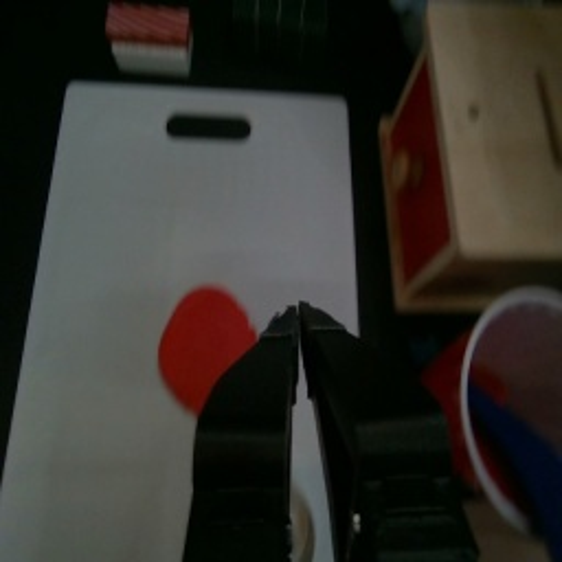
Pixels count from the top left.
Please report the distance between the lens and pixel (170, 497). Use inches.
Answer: 10.3 in
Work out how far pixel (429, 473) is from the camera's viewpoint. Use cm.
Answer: 7.1 cm
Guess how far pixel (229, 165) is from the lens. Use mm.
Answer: 327 mm
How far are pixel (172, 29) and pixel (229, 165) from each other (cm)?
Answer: 11.3 cm
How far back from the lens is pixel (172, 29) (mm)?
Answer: 326 mm
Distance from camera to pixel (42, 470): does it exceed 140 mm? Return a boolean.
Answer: True
